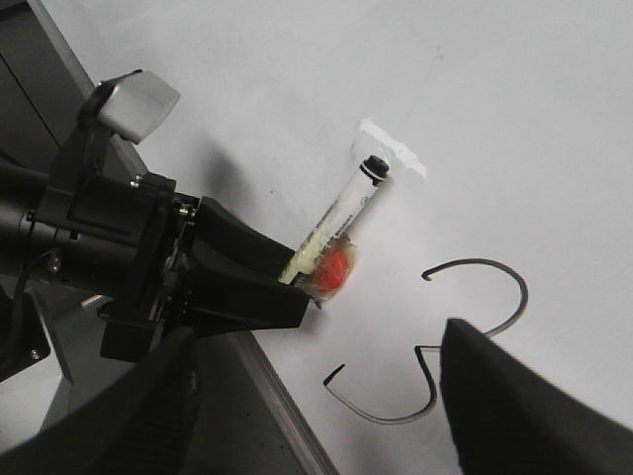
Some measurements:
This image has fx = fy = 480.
checking depth order, the spot at pixel 211,140 or the spot at pixel 529,208 nearer the camera? Use a full sentence.
Of the spot at pixel 211,140 and the spot at pixel 529,208, the one in front from the camera's view is the spot at pixel 529,208.
Tell me how far into the scene the spot at pixel 226,233 sits, measured from the camera. In m, please. Use a full sentence.
In camera coordinates, the spot at pixel 226,233 has a depth of 0.255 m.
Which sits in front relative to the camera, the spot at pixel 614,371 or the spot at pixel 394,333? Use a full sentence.
In the depth comparison of the spot at pixel 614,371 and the spot at pixel 394,333, the closer one is the spot at pixel 614,371.
Q: distance between the spot at pixel 211,140 and the spot at pixel 226,233? In m, please. Use a full sentence.
The distance separating the spot at pixel 211,140 and the spot at pixel 226,233 is roughly 0.157 m.
How far does the camera sit from the spot at pixel 176,353? In m, please. Use a full sentence.
By my estimate, the spot at pixel 176,353 is 0.096 m from the camera.
Need depth of the spot at pixel 425,132 from the camera. In m, please. Use a full sentence.
The depth of the spot at pixel 425,132 is 0.267 m.
